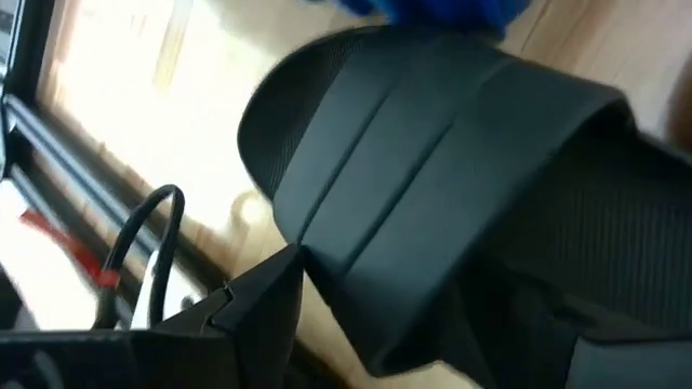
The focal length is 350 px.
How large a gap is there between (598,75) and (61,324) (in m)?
0.427

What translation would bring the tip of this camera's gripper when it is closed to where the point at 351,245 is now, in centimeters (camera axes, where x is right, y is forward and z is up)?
(-0.9, -1.4, 0.6)

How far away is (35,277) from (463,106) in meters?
0.429

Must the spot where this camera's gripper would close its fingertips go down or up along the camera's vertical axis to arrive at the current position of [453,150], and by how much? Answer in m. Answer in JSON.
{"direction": "up", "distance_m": 0.030}

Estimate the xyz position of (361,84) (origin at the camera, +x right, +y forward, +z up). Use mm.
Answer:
(4, 99, 32)

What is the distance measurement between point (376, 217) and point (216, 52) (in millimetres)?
174

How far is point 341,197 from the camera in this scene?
0.099 m

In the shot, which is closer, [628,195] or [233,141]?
[628,195]

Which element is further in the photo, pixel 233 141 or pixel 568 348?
pixel 233 141

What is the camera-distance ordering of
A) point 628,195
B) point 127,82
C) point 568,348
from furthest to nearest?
point 127,82 > point 628,195 > point 568,348

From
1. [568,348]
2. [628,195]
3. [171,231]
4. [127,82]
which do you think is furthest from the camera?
[127,82]

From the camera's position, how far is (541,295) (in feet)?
0.230

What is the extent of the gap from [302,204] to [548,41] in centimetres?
10.6

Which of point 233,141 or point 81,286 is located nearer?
point 233,141

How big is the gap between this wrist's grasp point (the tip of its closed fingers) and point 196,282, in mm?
119

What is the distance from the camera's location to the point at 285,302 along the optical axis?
8.4 cm

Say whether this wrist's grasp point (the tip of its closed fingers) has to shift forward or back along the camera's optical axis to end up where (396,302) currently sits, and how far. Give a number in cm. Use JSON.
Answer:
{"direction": "back", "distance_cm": 2.3}

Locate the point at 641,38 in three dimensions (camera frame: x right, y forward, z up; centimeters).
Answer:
(9.5, 11.3, 5.2)

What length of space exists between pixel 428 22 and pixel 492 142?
0.065 m

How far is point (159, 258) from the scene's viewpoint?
6.14 inches

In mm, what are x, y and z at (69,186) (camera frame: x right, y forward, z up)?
(-237, 294, 10)

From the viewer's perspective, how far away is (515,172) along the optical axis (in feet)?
0.239

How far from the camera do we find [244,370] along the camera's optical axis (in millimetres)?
61

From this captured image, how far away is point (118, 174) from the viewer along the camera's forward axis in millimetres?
259

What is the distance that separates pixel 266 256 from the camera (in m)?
0.193

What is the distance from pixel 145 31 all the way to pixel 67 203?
6.38 inches

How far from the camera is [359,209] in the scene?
9.5 centimetres
